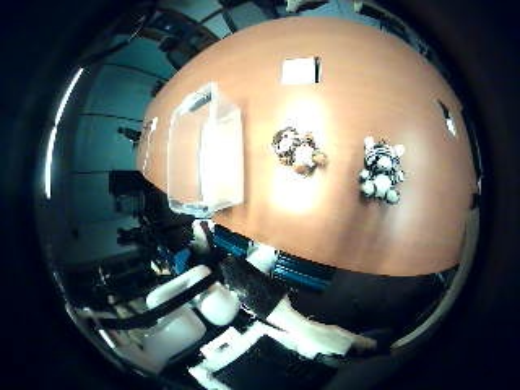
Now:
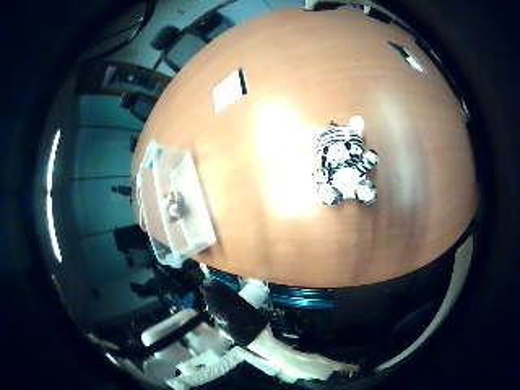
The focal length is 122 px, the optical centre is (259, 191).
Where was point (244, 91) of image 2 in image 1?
[316, 79]
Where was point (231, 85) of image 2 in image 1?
[305, 67]
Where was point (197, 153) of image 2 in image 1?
[248, 112]
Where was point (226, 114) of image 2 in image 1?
[293, 90]
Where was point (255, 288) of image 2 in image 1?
[266, 256]
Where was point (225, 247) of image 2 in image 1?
[250, 210]
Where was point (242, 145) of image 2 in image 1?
[304, 123]
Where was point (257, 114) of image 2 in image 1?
[325, 104]
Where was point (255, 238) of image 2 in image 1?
[288, 207]
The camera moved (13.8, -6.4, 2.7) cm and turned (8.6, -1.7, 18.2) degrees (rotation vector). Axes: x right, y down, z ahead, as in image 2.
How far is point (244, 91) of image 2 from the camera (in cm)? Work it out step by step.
In image 1: (316, 79)
Lens distortion: too large to triangulate
Depth ≈ 34.4 cm
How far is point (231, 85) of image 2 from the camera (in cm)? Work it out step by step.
In image 1: (305, 67)
Lens distortion: too large to triangulate
Depth ≈ 36.2 cm
